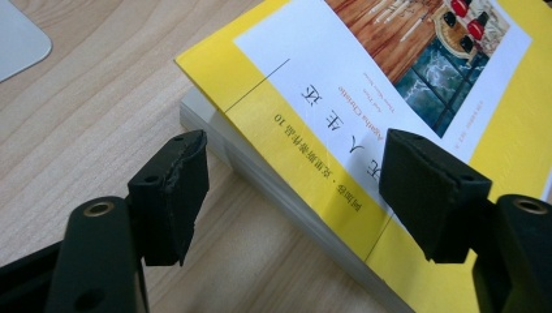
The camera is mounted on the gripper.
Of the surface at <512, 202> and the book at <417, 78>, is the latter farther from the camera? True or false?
True.

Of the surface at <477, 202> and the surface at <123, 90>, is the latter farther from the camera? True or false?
True.

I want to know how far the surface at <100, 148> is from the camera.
I'd estimate 11.5 cm.

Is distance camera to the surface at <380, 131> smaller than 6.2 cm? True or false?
False.

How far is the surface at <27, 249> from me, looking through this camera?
9.7 cm from the camera.

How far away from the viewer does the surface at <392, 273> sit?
The depth is 10.1 cm.

